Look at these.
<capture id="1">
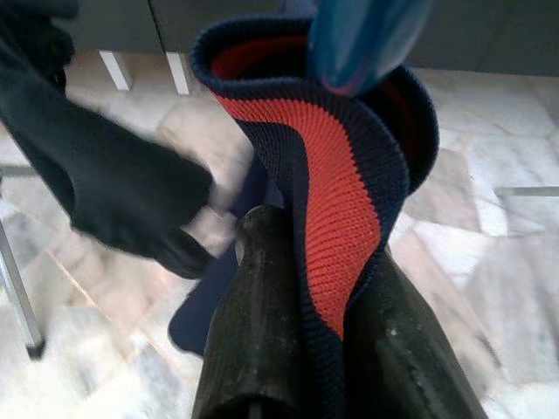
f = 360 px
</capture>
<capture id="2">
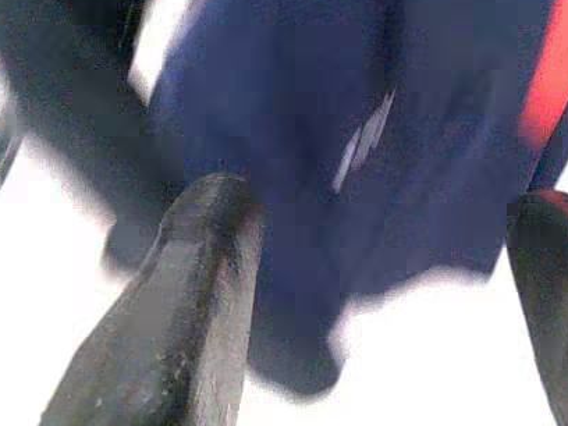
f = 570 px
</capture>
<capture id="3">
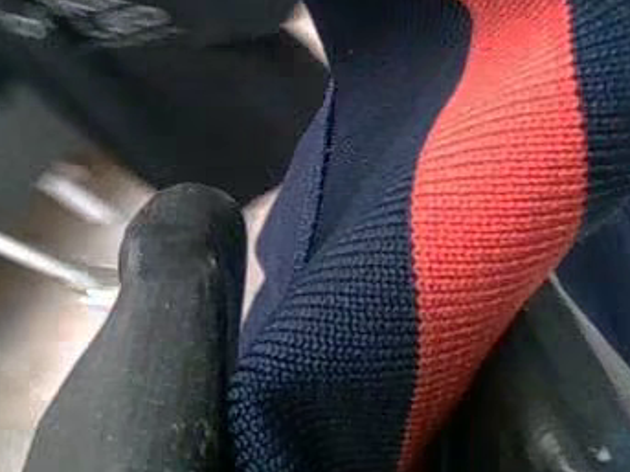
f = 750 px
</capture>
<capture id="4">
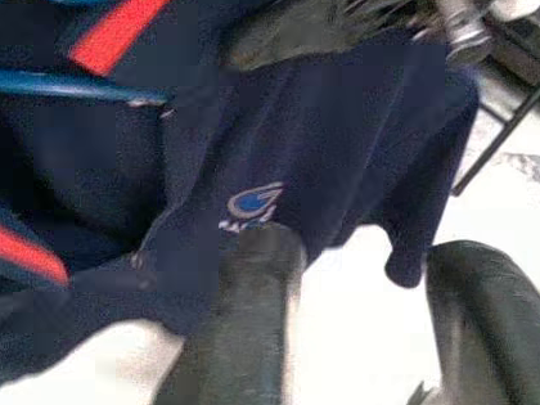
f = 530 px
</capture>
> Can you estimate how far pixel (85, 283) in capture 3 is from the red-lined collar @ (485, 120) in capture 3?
About 36.0 in
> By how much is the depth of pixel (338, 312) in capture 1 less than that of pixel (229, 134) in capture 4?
8.9 in
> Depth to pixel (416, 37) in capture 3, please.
About 2.8 in
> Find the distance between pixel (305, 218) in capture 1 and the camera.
About 2.4 in
